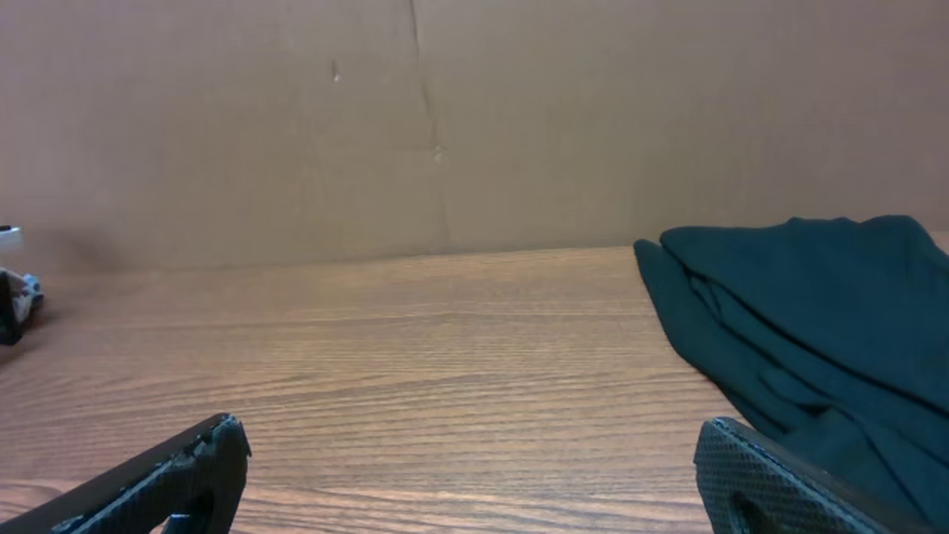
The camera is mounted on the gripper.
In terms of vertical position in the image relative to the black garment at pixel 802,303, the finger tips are further down.
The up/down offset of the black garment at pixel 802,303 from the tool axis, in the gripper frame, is 13.2 cm down.
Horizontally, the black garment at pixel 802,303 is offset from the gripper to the right.
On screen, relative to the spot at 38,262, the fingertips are lower.
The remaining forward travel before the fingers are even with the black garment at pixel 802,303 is 29.6 cm.
